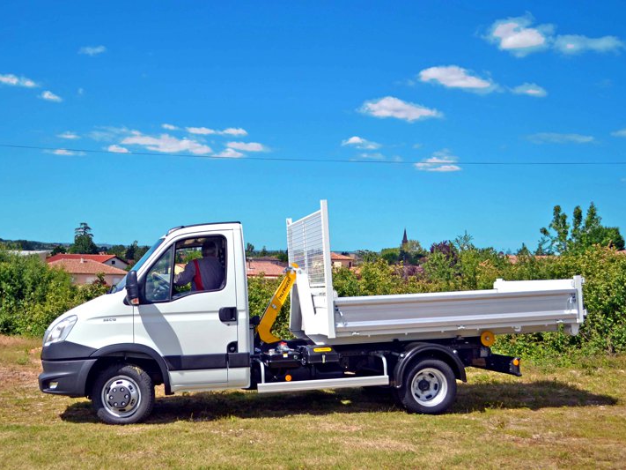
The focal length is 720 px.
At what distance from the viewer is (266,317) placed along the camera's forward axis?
10.0 m

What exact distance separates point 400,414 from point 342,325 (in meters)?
1.51

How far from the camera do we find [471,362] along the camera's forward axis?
10.1m

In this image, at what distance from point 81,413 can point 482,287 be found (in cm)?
1203

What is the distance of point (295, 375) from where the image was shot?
31.6ft

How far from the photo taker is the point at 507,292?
9876 millimetres

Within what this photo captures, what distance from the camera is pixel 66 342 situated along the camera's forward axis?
29.6 feet

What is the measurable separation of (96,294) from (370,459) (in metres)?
15.9

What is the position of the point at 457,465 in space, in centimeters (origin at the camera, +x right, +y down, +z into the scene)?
(146, 232, 731)

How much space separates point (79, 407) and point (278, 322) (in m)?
6.78

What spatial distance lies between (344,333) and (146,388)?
262 centimetres

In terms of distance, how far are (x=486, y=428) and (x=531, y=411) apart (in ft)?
5.10

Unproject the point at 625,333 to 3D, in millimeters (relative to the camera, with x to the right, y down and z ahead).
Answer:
(6618, 2089, 15358)

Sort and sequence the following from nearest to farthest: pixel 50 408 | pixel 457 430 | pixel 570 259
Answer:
pixel 457 430
pixel 50 408
pixel 570 259

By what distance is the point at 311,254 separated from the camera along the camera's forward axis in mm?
10149

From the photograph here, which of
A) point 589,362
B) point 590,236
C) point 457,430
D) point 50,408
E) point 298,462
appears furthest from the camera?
point 590,236

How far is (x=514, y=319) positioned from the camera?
9.92 m

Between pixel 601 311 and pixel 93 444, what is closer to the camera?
pixel 93 444

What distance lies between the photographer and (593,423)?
931 centimetres

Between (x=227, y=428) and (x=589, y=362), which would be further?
(x=589, y=362)

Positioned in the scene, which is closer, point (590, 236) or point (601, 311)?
point (601, 311)

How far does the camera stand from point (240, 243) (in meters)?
9.48

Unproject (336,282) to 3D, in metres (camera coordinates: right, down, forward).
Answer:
(0.62, 1.25, 18.96)
